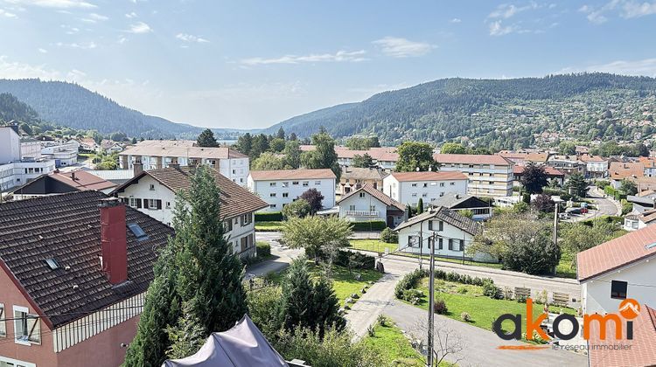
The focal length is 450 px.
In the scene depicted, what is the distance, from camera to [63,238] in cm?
1783

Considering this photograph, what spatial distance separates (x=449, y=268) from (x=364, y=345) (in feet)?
87.4

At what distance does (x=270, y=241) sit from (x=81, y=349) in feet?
108

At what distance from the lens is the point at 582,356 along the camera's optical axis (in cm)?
2080

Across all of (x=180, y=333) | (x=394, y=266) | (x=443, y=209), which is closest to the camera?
(x=180, y=333)

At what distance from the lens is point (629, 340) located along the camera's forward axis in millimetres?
15797

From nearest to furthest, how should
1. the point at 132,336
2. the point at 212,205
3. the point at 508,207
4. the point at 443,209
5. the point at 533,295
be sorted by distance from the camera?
the point at 212,205 < the point at 132,336 < the point at 533,295 < the point at 443,209 < the point at 508,207

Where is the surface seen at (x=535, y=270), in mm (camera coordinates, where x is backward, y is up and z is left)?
(-37312, -7174, -17124)

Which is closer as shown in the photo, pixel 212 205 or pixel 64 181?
pixel 212 205

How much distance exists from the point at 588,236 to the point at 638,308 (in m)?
20.6

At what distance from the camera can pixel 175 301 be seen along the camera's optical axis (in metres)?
13.5

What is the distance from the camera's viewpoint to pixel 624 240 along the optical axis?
1096 inches

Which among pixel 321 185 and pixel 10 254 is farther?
pixel 321 185

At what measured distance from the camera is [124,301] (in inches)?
690

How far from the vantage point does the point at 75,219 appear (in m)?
19.2

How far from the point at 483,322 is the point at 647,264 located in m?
8.76

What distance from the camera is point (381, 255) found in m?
41.8

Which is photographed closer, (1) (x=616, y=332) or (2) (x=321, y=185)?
(1) (x=616, y=332)

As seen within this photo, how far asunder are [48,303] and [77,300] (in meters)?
1.01

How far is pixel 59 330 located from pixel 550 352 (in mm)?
20364

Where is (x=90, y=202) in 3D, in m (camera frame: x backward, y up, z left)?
(-20.84, -0.87, 10.94)

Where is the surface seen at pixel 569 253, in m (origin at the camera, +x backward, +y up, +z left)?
(-41.94, -6.52, -22.41)

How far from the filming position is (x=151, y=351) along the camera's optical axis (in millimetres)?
13211
